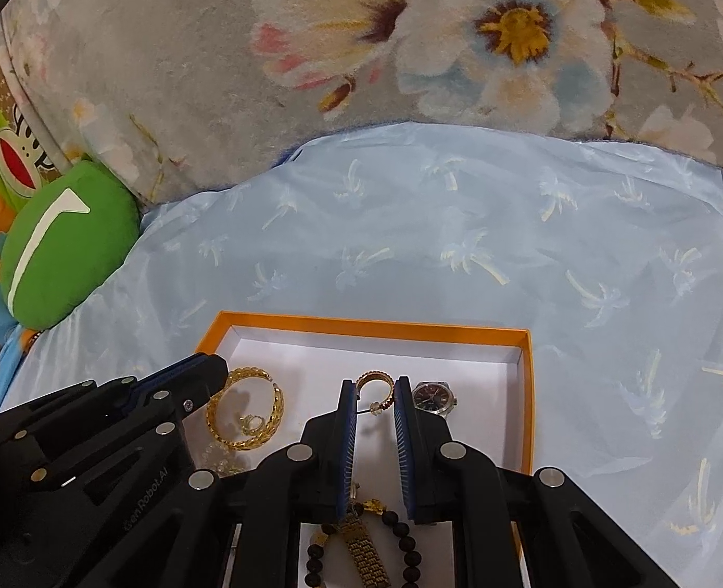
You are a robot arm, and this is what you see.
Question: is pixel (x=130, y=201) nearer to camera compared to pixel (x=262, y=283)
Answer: no

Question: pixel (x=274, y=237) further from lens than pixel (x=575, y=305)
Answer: yes

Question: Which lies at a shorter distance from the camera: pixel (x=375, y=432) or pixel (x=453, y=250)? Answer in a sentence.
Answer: Of the two, pixel (x=375, y=432) and pixel (x=453, y=250), the one nearest the camera is pixel (x=375, y=432).

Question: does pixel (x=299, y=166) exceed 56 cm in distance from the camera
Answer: no

